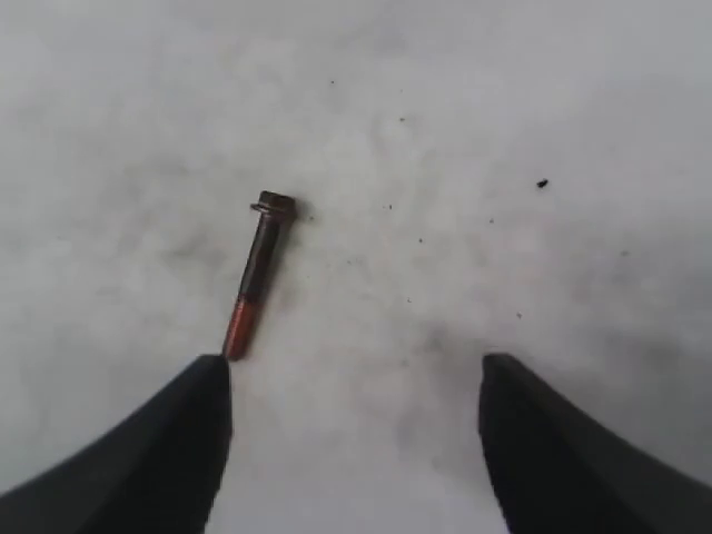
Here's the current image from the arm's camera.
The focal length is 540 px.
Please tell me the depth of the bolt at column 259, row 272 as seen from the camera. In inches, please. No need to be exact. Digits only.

9

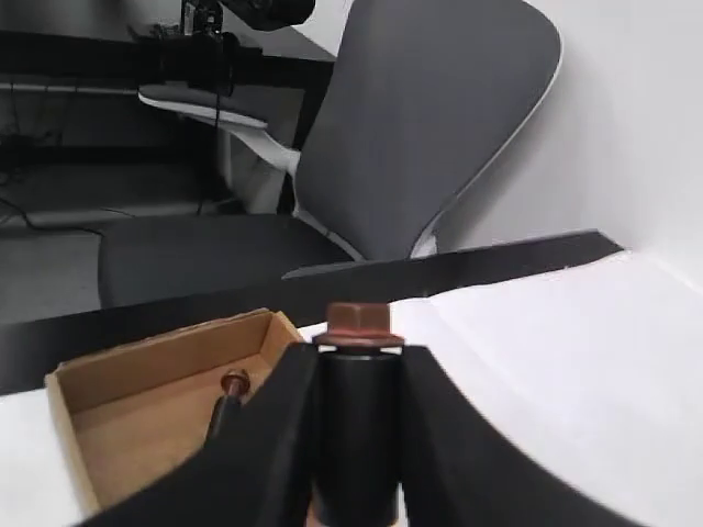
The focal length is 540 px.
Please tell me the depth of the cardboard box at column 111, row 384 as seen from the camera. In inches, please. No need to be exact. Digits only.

14

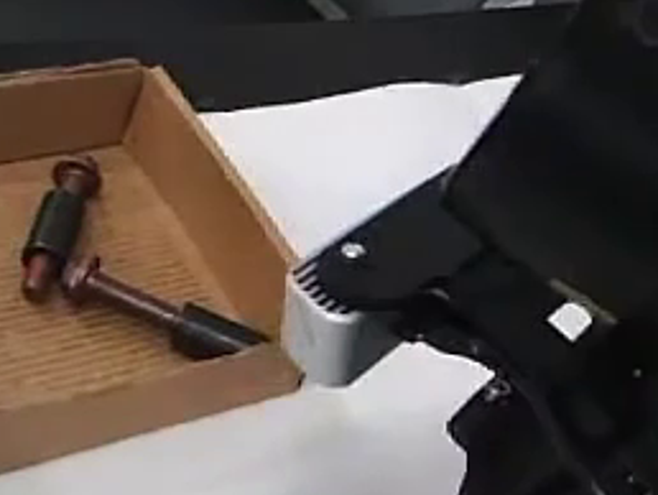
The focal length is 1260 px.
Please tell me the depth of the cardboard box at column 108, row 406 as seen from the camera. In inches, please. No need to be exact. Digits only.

16

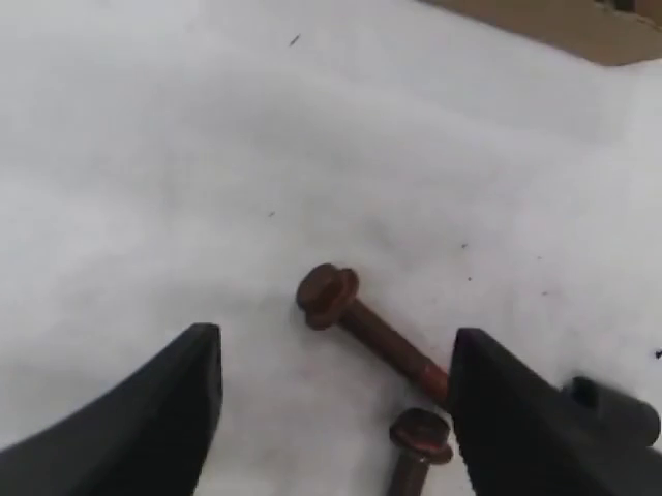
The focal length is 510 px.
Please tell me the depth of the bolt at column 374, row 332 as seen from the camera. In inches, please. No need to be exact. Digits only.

6

